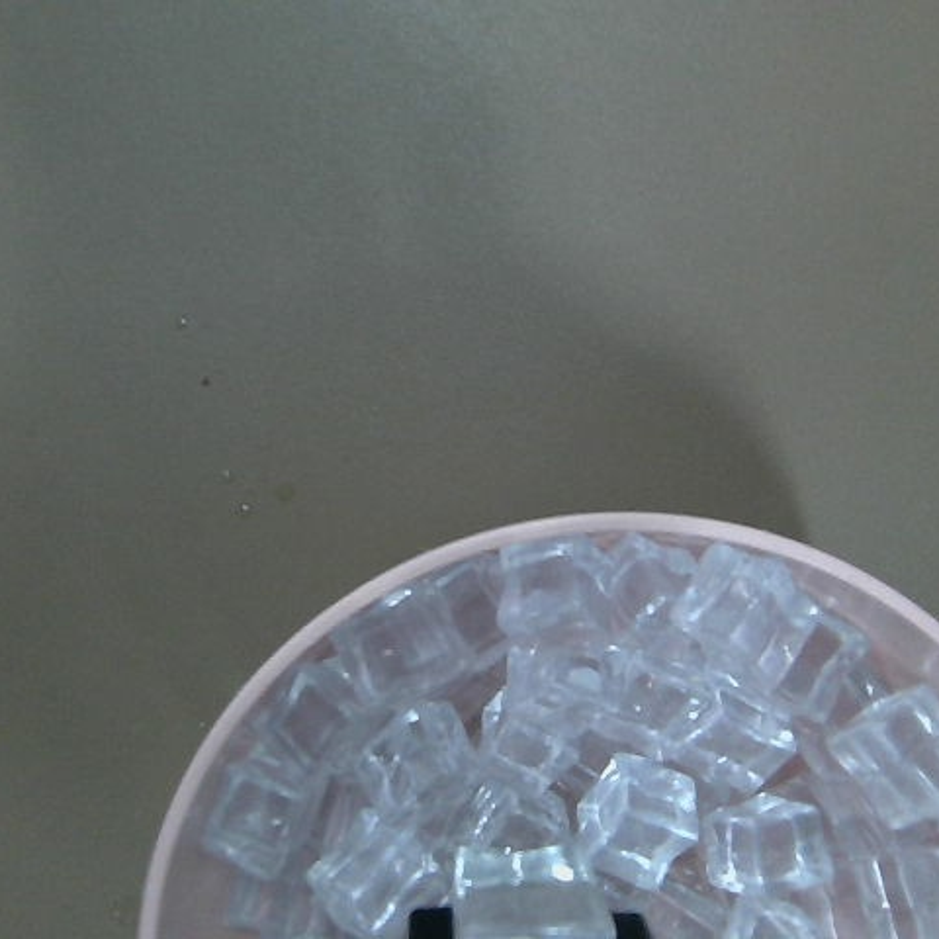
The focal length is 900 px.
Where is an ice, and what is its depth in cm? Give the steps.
Position in the image: (636, 816)
Opposite edges: (613, 875), (662, 767)
Span in pixels = sqrt((662 - 613)^2 + (875 - 767)^2) = 119 px
True span ≈ 3.2 cm
Distance from the camera = focal length * true span / span in pixels = 900 * 3.2 / 119 = 24.2 cm
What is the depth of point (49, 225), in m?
0.262
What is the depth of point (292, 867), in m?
0.220
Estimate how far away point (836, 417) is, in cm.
27.3
